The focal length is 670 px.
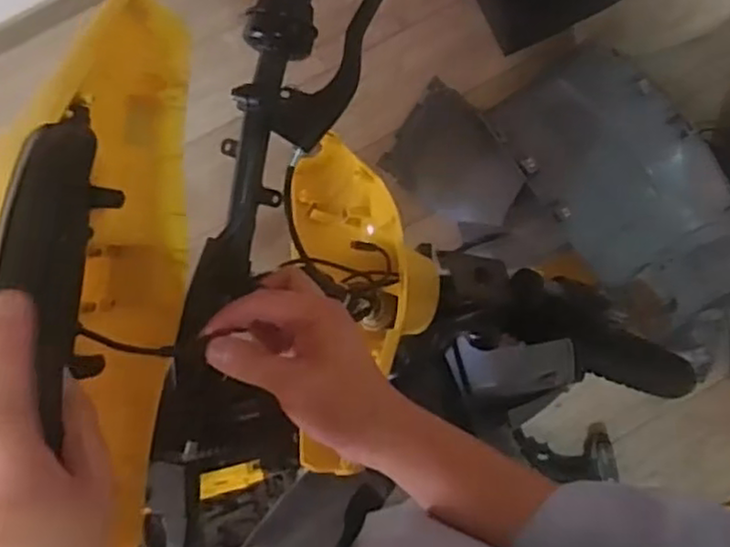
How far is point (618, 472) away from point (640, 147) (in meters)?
0.66

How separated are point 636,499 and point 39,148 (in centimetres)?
36.9

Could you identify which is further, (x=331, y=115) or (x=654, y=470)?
(x=654, y=470)

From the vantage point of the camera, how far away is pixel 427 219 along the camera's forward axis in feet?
4.62

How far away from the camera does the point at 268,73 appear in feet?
1.67

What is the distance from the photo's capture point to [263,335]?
0.47 meters

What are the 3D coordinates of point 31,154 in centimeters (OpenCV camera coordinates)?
(-16.2, -6.1, 34.5)

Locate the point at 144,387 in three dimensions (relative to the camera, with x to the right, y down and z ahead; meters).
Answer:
(-0.145, 0.073, 0.485)

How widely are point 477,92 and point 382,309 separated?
2.959 feet

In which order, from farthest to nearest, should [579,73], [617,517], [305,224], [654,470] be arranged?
[654,470]
[579,73]
[305,224]
[617,517]

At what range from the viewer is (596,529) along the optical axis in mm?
389

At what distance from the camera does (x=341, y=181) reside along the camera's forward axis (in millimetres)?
816

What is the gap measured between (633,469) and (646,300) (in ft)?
1.15

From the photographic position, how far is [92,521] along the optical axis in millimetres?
358

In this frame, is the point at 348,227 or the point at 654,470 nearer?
the point at 348,227

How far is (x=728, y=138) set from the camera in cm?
128.0

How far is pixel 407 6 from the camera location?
1.44m

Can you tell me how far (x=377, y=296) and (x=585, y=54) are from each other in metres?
0.83

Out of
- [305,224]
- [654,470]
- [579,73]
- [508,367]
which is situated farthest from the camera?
[654,470]

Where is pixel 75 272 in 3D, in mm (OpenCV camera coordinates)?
(-174, -4, 436)

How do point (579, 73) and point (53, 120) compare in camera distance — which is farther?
point (579, 73)

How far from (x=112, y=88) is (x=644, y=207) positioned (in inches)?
44.22

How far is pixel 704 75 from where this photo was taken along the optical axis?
1382 mm
